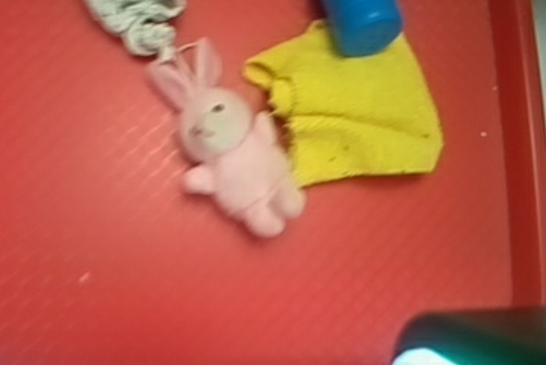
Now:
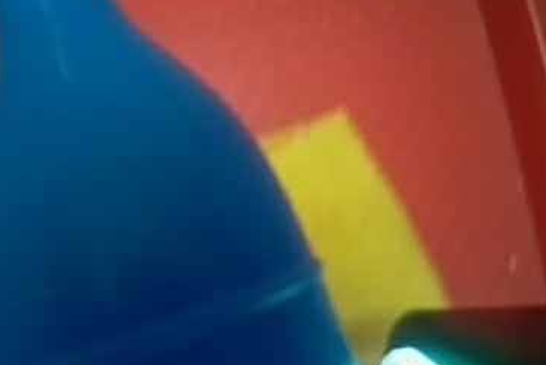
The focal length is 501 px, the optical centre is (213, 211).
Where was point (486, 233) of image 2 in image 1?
[469, 107]
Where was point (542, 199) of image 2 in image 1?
[506, 95]
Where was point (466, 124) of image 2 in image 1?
[468, 43]
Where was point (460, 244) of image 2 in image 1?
[453, 108]
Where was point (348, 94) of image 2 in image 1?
[404, 7]
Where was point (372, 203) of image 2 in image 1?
[408, 57]
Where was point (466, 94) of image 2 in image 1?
[470, 27]
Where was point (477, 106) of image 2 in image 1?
[475, 35]
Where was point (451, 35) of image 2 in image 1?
out of view
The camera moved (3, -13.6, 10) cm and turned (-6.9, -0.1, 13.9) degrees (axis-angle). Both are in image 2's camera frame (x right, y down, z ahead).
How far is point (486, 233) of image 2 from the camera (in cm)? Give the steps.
Match in image 1: (469, 107)
Lens distortion: too large to triangulate
Depth by eye: about 17.3 cm
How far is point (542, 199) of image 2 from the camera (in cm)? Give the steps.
Match in image 1: (506, 95)
Lens distortion: too large to triangulate
Depth by eye: about 17.0 cm
